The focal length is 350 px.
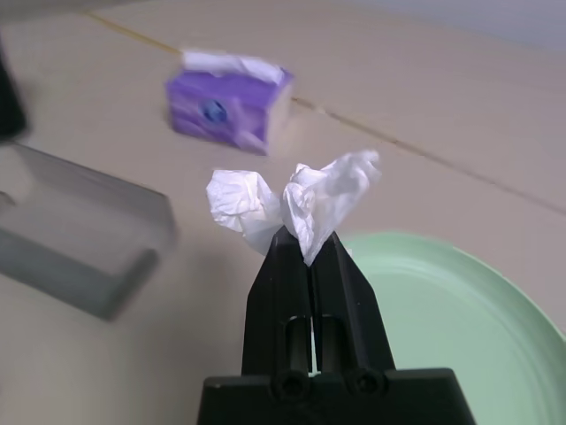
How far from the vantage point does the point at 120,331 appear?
0.23 meters

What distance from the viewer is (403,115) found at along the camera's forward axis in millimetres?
474

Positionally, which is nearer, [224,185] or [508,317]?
[224,185]

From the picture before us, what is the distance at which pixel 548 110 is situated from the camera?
496mm

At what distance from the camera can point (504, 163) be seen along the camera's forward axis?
0.40 metres

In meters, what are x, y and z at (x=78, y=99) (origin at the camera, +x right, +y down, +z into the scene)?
(-0.258, -0.146, 0.445)

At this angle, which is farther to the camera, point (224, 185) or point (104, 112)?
point (104, 112)

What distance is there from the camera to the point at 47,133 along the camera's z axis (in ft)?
1.26

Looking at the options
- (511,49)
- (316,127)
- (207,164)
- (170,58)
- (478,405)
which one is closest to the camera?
(478,405)

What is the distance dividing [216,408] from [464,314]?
23.7cm

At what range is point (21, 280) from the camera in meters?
0.24

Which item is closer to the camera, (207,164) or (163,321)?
(163,321)

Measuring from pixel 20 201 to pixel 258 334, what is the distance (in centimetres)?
31.4

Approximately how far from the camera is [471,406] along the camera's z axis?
204 millimetres

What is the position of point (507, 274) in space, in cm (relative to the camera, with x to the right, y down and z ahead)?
(19.2, 5.1, 28.8)

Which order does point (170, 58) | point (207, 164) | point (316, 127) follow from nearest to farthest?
point (207, 164) < point (316, 127) < point (170, 58)

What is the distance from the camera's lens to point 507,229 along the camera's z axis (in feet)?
1.07

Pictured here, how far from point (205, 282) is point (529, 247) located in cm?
28.6

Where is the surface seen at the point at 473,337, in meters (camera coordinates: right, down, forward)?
(0.133, 0.085, 0.234)

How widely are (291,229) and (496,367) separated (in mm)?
194

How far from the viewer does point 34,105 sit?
0.42 m

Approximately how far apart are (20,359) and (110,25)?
66.2cm

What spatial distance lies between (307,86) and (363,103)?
0.297 ft
